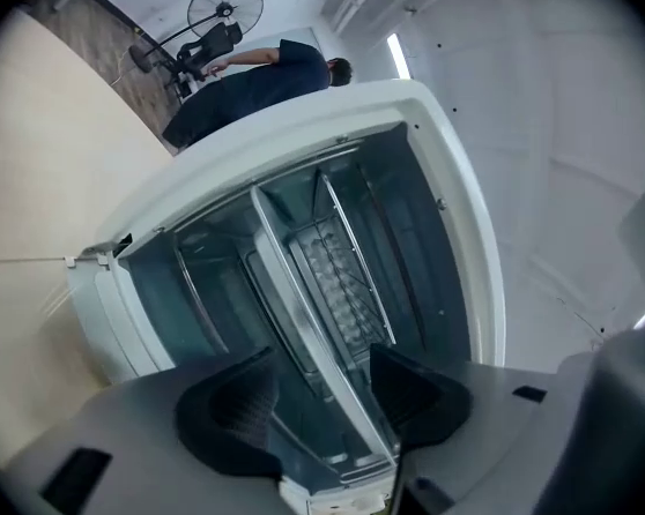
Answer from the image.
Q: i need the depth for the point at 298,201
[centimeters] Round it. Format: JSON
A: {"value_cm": 17}
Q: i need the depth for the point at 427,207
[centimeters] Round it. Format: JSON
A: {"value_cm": 11}
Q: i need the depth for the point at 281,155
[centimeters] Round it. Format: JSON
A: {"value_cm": 8}
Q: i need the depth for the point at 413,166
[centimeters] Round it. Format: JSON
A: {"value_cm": 10}
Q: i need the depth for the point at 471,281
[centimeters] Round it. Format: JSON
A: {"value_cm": 9}
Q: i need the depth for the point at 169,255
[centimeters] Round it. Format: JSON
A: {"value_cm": 12}
